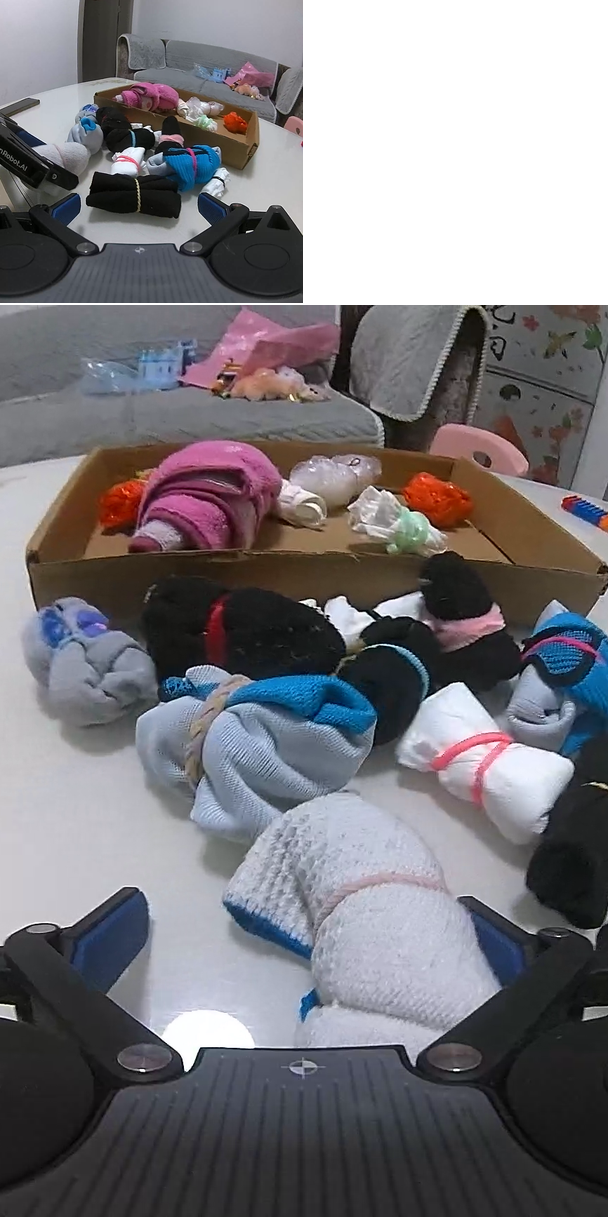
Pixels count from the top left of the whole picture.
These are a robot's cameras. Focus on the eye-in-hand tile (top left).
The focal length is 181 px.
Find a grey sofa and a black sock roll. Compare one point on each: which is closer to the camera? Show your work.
Grey sofa: pixel (183, 56), depth ≈ 162.6 cm
Black sock roll: pixel (134, 196), depth ≈ 15.7 cm
Depths: 15.7 < 162.6
Closer: black sock roll
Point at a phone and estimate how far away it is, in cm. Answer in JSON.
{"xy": [22, 105], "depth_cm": 42.2}
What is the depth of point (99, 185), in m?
0.16
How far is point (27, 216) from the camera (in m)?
0.07
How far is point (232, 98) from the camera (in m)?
1.05
